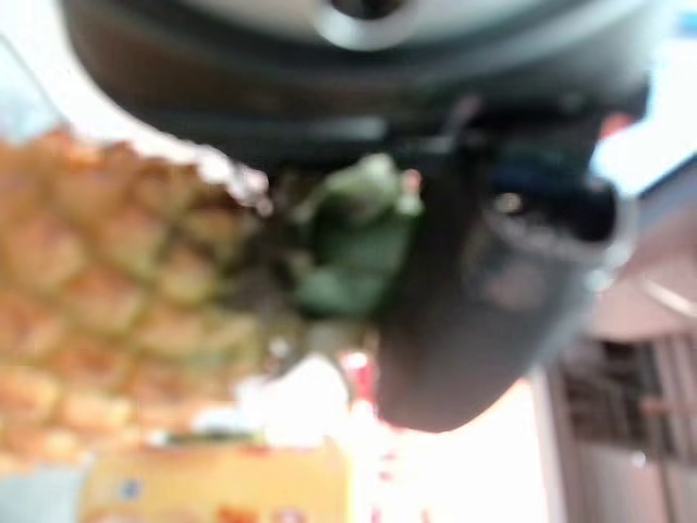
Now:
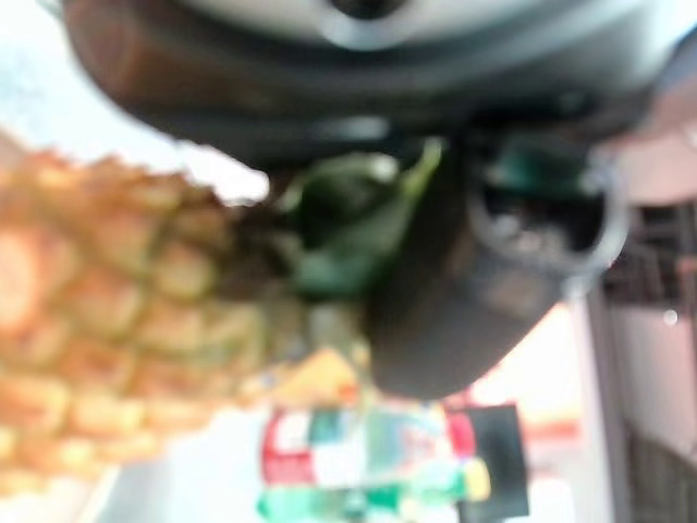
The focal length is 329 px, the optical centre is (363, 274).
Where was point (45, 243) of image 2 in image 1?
moved
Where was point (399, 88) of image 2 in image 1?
on the gripper
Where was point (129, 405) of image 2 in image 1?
moved
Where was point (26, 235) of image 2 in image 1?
moved
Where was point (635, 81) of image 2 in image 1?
on the gripper
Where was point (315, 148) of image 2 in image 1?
on the gripper
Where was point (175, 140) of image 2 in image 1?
on the gripper
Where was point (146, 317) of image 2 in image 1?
moved
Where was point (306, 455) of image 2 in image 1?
out of view
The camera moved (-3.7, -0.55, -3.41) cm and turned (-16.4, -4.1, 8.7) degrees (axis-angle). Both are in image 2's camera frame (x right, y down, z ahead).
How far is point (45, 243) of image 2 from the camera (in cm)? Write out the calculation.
Same point in image 1: it moved, so can't triangulate
Depth by eye ≈ 7.9 cm
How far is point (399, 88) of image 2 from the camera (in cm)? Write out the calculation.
Same point in image 1: it moves with the camera, so can't triangulate
Depth by eye ≈ 5.0 cm
